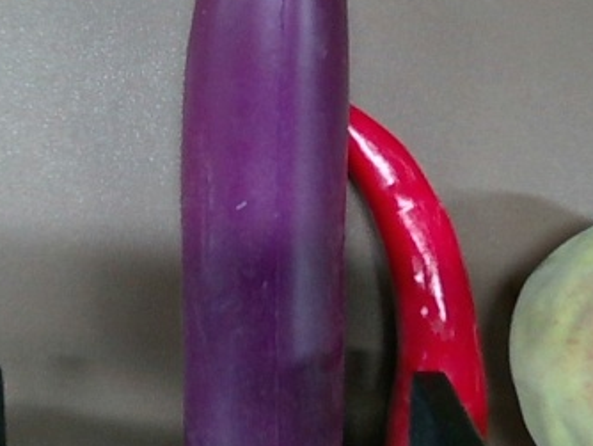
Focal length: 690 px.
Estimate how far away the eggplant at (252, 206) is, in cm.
16.4
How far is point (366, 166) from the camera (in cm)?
18.7
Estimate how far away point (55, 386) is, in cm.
18.1
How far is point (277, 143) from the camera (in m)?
0.154
